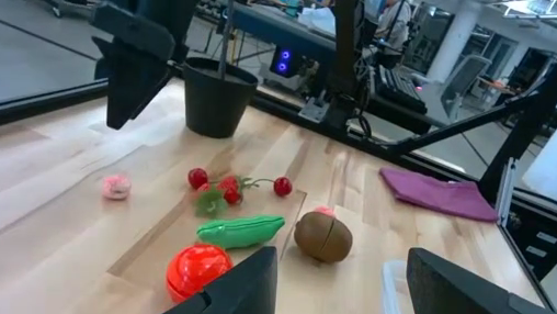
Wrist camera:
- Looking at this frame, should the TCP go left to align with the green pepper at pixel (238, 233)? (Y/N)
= Y
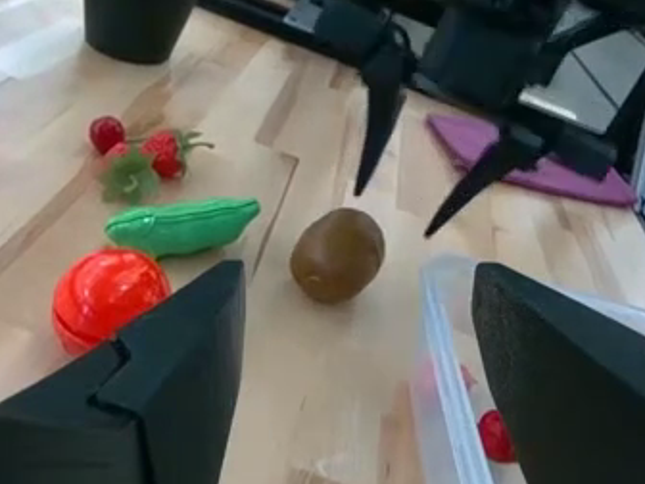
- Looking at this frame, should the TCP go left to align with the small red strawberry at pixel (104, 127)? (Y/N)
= Y
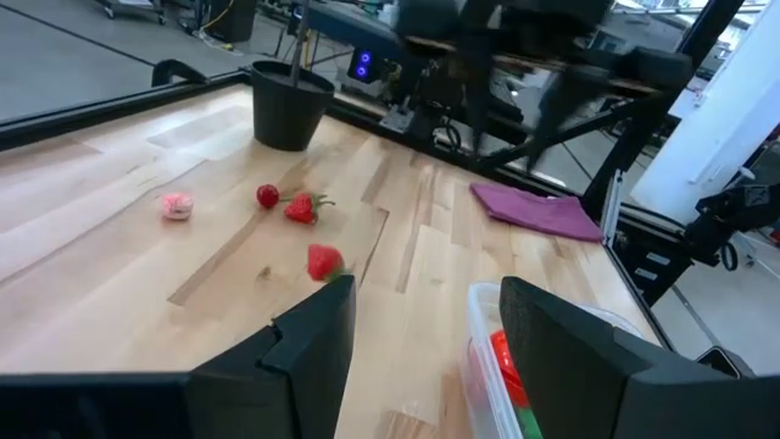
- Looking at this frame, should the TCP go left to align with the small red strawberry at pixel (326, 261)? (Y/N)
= Y
